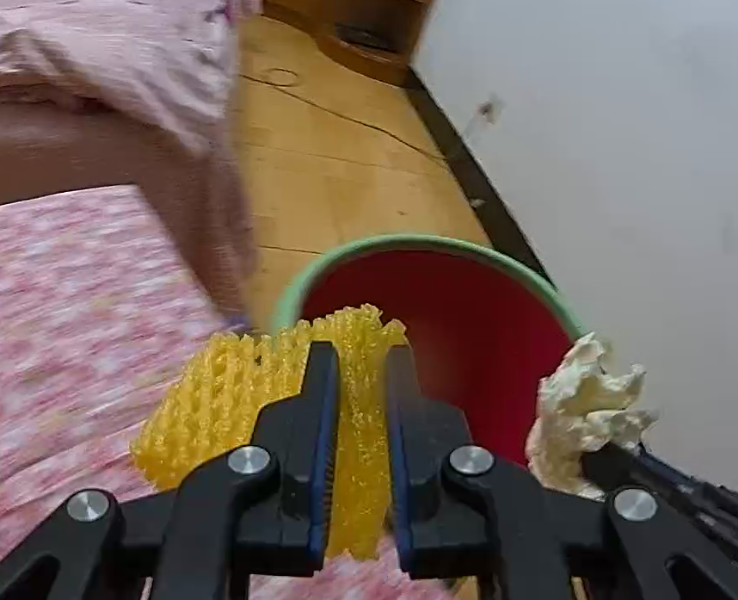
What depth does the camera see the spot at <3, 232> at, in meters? Roughly 0.314 m.
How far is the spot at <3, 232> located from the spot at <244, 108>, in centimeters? Best guess: 158.0 cm.
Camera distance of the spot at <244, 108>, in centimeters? Roughly 175.1 cm from the viewpoint.
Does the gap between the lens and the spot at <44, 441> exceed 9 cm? yes
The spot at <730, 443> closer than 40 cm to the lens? no
